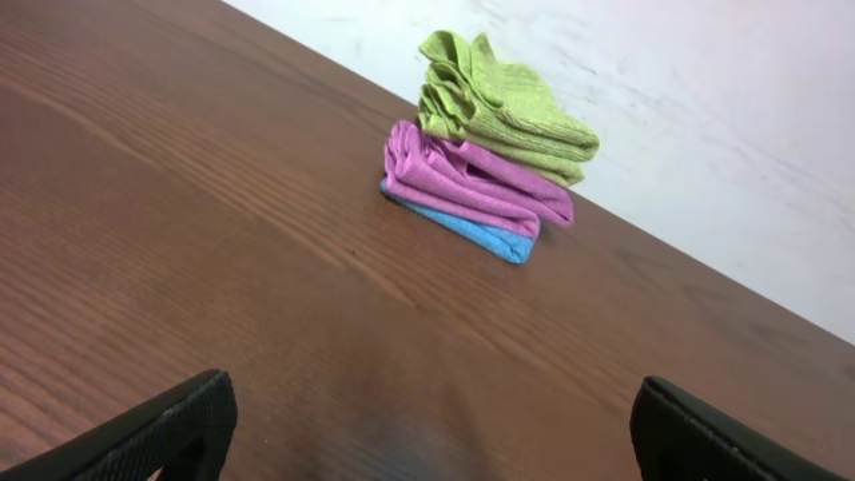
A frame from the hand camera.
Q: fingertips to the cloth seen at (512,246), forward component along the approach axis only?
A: 11.8 inches
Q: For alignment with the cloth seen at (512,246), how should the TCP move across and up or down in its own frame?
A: right: 3.0 inches, down: 4.5 inches
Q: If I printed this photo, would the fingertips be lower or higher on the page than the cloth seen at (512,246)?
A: lower
